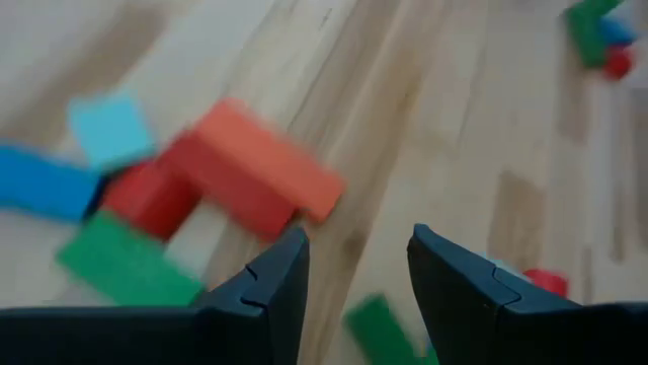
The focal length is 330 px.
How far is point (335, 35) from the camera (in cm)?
25.7
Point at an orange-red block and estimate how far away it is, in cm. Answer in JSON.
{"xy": [259, 151], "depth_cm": 18.6}
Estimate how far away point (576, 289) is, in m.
0.25
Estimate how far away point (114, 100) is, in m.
0.17
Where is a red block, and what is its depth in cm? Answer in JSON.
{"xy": [152, 198], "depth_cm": 15.7}
